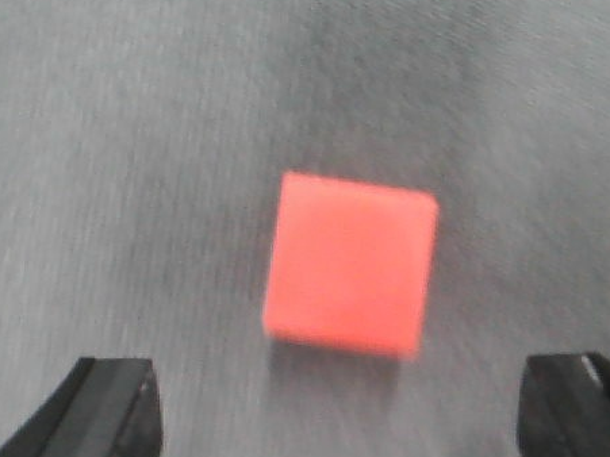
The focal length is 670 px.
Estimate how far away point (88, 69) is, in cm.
18.0
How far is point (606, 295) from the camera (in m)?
0.175
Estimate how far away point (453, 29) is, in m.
0.179
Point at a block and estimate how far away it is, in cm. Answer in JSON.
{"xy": [349, 264], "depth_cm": 14.5}
